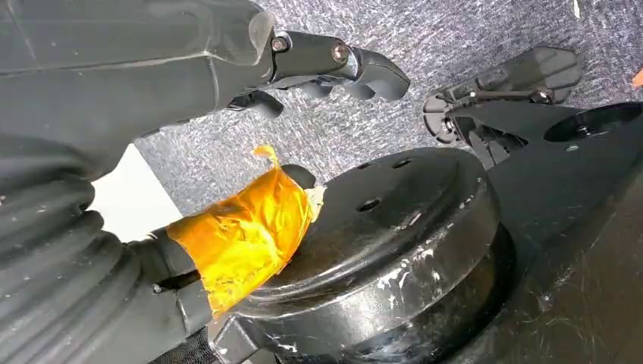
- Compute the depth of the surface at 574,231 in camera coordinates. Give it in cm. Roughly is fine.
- Around 11 cm.
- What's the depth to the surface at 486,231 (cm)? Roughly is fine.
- It's roughly 9 cm from the lens.
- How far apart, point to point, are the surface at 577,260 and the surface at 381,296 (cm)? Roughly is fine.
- I'd say 7 cm.
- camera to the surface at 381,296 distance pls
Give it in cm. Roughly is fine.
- 8 cm, roughly.
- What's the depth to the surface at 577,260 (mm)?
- Close to 102 mm.
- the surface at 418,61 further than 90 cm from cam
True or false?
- false
